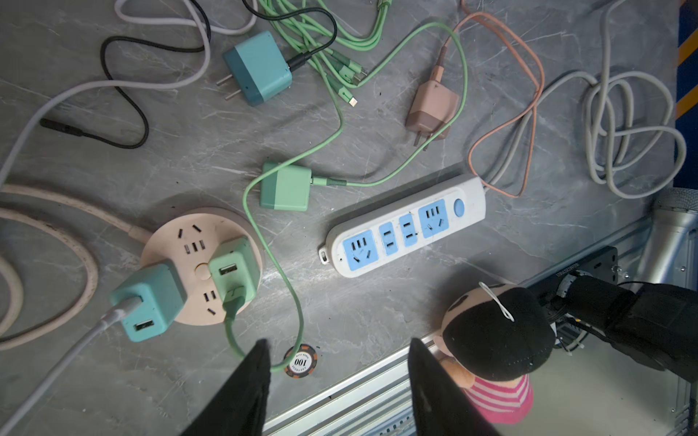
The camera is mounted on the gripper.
**Give the 3D coordinates of the teal plug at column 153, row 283 relative to the camera origin, in cm, with the axis convention x right, y down, z forward.**
-13.6, 4.8, 17.9

**What is the position of the white power strip in cm, measured from the camera along the axes x right, y down, z forward?**
5.7, 1.7, 26.1

